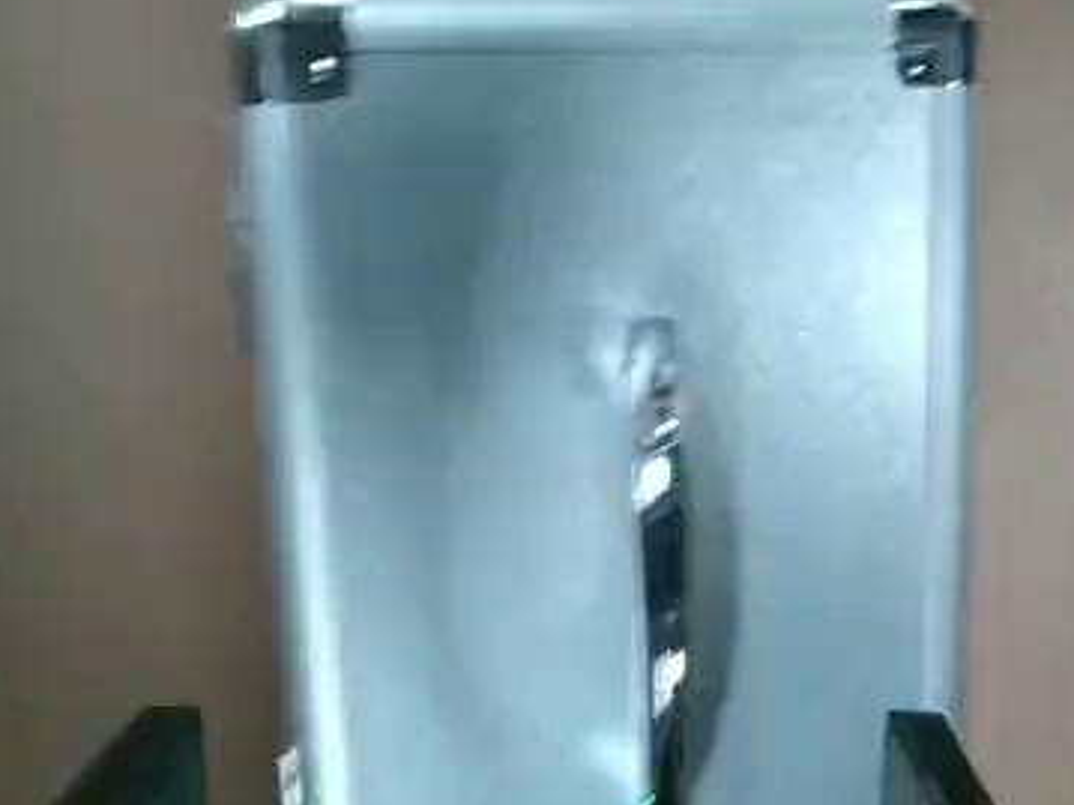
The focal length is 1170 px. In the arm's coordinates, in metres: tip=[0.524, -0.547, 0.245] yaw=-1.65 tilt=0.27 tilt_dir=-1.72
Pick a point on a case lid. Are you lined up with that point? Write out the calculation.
Case lid: at (489, 516)
Spot straight below the gripper: (466, 536)
Gap right in the picture ~ 0.005 m
Gap up in the picture ~ 0.004 m
Picture right, in the arm's axes = (cos(yaw), sin(yaw)) = (cos(-1.65), sin(-1.65)) = (-0.079, -0.997)
Picture up, in the arm's axes = (-sin(yaw), cos(yaw)) = (0.997, -0.079)
Move = gap right * picture right + gap up * picture up = 0.005 * (-0.079, -0.997) + 0.004 * (0.997, -0.079) = (0.004, -0.005) m
New position = tip + move = (0.524, -0.547) + (0.004, -0.005) = (0.528, -0.552) m
Distance to move = sqrt(0.004**2 + (-0.005)**2) = 0.006 m
Lined up (within 0.02 m)? 0.006 < 0.02, so yes
